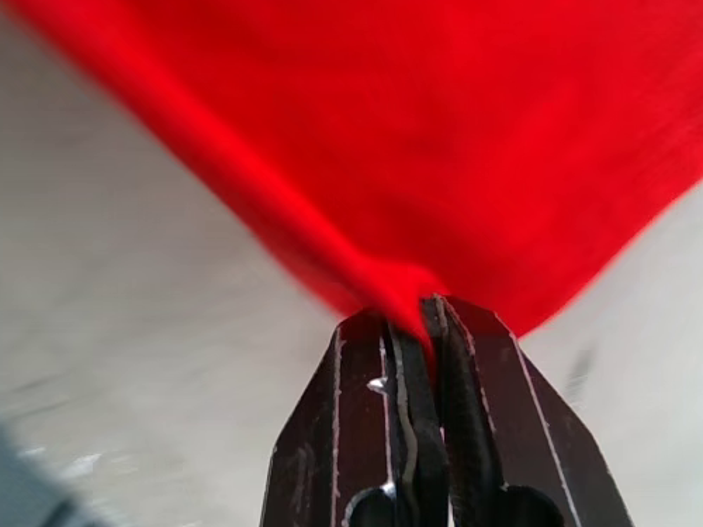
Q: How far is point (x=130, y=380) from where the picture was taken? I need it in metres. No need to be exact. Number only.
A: 0.11
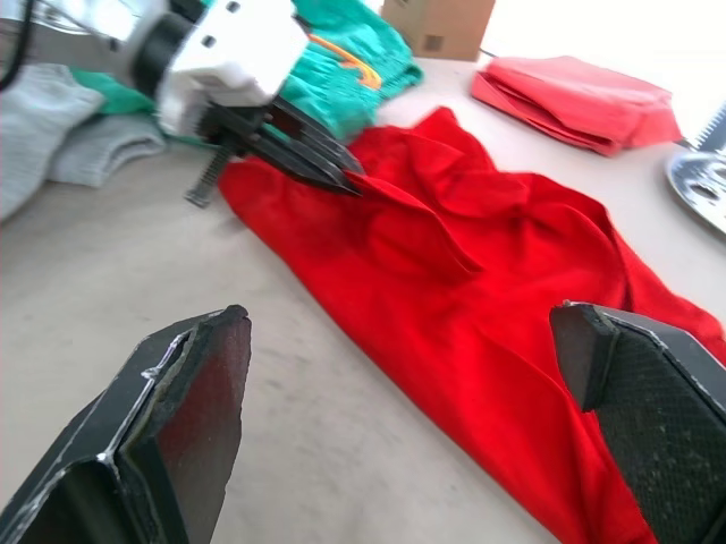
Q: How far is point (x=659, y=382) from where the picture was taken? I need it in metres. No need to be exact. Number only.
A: 0.07
